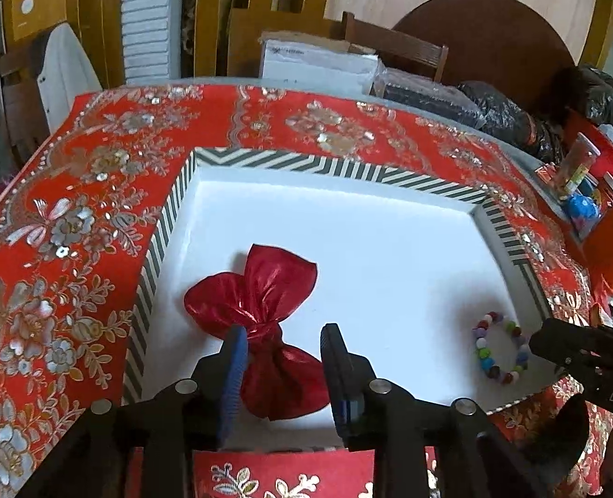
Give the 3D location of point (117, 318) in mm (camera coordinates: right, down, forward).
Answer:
(-127, 47, 160)

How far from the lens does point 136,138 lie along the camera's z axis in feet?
0.98

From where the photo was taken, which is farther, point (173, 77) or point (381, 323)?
point (173, 77)

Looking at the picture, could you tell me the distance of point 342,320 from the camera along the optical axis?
19.3 cm

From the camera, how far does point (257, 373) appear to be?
134 millimetres

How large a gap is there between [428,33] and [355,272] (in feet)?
3.72

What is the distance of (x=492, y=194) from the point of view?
380 mm

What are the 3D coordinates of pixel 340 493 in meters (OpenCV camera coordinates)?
(0.023, 0.139, 0.120)

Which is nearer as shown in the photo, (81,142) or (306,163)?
(306,163)

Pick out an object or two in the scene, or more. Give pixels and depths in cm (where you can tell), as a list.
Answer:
- red satin bow (262,313): 16.1 cm
- multicoloured bead bracelet (501,347)

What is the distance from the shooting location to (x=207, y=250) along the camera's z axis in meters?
0.21

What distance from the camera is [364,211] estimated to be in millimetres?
269

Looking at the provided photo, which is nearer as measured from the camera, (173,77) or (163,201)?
(163,201)

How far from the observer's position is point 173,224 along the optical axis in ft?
0.63

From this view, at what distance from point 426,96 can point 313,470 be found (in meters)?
0.73

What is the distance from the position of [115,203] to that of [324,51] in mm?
535

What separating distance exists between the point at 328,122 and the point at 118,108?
1.096ft

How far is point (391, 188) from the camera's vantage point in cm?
28.4
